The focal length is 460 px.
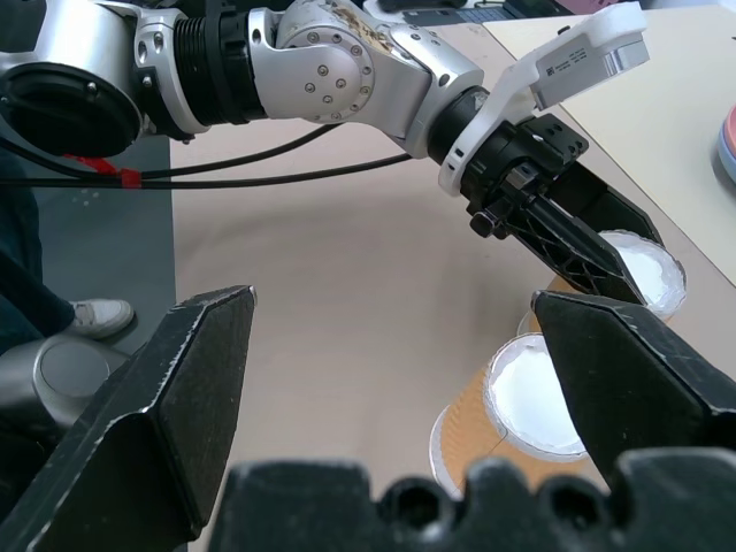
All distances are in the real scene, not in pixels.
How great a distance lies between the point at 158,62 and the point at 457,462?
250mm

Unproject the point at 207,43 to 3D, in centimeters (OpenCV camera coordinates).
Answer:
(-8.0, -11.9, 23.0)

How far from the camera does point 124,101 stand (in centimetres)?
23.1

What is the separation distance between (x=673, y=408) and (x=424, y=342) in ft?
0.715

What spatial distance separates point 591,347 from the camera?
0.080 metres

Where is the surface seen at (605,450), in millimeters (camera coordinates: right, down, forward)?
(41, 30, 77)

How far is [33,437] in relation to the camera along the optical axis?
1.196 feet

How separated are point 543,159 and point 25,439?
43.1 centimetres

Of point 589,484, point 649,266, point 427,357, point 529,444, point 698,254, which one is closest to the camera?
point 589,484

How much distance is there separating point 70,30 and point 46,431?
310 mm

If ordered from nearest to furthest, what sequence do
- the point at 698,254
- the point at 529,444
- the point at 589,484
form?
the point at 589,484 < the point at 529,444 < the point at 698,254

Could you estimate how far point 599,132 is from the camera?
0.448 metres

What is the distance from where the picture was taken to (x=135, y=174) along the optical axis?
30.3 centimetres

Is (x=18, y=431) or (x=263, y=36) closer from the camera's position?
(x=263, y=36)

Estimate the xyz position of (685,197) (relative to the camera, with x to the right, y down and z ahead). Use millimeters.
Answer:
(281, -68, 391)

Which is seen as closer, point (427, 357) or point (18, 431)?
point (427, 357)

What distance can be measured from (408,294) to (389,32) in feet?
0.514

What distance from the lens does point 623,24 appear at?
18.2cm

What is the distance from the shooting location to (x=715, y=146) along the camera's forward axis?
0.443 meters

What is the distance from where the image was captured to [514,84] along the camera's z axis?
215 millimetres

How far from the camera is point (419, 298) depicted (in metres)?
0.299

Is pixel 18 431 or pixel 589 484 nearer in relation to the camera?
pixel 589 484

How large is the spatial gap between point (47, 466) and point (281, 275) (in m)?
0.254
